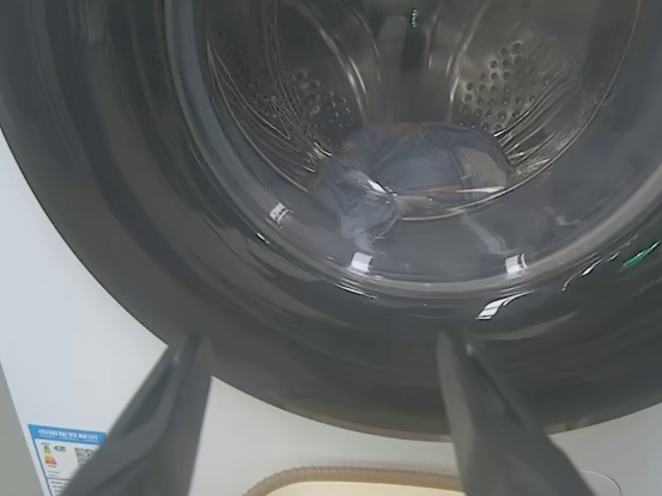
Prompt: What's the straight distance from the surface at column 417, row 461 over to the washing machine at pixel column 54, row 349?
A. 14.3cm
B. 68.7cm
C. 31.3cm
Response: C

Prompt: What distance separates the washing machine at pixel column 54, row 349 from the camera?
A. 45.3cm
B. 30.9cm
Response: A

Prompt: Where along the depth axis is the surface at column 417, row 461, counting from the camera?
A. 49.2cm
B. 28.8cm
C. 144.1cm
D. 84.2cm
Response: A

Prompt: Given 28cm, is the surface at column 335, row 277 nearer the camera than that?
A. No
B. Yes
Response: A

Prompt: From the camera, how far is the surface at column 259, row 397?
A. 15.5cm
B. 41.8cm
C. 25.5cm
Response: B

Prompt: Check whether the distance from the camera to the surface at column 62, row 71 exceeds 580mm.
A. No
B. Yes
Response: A

